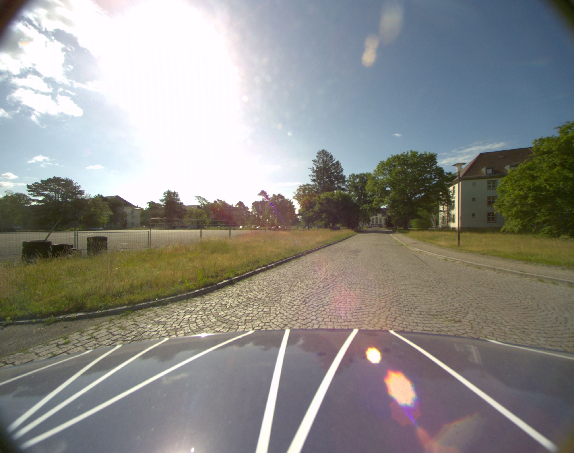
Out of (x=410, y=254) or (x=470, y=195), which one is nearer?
(x=410, y=254)

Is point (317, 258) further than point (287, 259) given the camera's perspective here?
Yes

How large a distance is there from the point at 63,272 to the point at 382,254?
13824 millimetres

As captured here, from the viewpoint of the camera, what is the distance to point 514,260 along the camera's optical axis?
8.45 metres

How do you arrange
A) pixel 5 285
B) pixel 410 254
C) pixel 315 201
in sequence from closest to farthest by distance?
pixel 5 285 < pixel 410 254 < pixel 315 201

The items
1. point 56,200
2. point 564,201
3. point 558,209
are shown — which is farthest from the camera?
point 56,200

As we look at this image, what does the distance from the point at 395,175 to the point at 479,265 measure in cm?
3788

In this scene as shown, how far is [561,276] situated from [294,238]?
1397cm

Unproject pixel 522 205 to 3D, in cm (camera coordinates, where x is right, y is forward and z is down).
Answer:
(1874, 1610, -189)

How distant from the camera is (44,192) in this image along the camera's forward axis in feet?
226

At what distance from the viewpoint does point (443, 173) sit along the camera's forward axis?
132ft

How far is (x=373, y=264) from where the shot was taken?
878 cm

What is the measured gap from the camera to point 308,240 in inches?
687

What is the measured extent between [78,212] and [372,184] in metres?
97.6

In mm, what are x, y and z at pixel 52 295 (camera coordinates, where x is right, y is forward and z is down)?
(-5255, 4498, 1497)

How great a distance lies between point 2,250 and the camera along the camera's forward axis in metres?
13.0

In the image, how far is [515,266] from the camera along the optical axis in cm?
806

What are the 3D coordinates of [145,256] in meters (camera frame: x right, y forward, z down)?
(-6.36, 8.99, 1.25)

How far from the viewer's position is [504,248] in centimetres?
1128

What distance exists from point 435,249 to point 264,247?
11.8 meters

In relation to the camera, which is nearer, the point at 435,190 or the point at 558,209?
the point at 558,209

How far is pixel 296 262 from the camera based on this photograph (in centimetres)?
994

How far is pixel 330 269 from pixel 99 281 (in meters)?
7.10
